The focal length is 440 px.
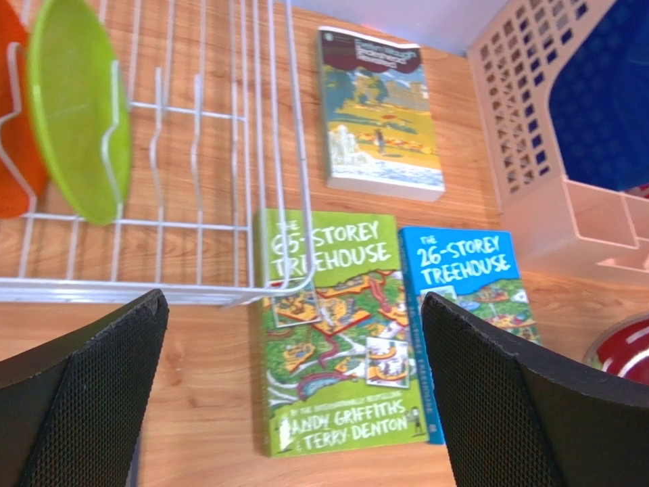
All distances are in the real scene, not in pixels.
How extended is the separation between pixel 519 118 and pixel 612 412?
0.52m

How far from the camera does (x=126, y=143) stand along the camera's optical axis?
34.2 cm

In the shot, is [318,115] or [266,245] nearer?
[266,245]

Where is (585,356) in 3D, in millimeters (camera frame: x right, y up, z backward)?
(272, -119, -474)

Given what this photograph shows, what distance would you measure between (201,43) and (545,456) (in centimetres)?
47.2

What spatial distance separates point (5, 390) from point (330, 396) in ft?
0.97

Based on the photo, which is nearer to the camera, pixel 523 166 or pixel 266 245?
pixel 266 245

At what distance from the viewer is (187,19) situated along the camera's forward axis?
0.45 m

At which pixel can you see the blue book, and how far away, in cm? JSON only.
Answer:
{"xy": [456, 264], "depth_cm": 44.1}

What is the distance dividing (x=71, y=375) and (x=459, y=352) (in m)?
0.09

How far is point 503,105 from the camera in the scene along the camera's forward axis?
54.3cm

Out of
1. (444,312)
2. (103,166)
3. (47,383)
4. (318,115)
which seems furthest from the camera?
(318,115)

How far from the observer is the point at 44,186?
0.32m

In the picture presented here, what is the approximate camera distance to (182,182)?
0.38 m

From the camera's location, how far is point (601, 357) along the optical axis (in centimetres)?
44.5

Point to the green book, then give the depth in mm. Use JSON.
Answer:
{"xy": [329, 335], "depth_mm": 357}

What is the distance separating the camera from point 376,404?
1.147 ft

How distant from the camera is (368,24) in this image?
559 mm

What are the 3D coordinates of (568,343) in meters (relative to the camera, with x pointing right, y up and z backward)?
(0.264, -0.109, -0.492)
